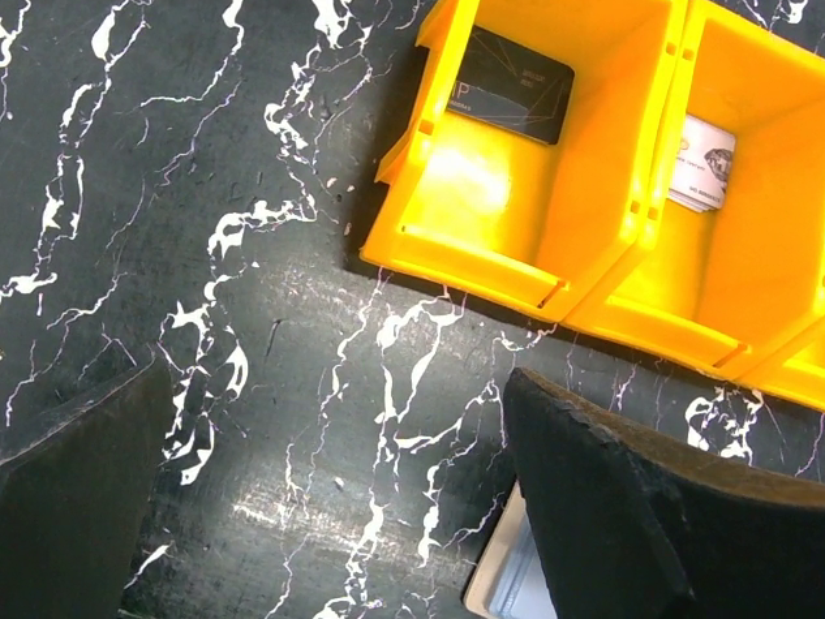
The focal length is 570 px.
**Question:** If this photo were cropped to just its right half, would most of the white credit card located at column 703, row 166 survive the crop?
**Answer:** yes

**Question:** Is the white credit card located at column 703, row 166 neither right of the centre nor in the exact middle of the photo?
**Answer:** no

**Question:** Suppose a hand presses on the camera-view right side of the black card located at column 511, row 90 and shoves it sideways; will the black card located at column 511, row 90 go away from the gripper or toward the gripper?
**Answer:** toward the gripper

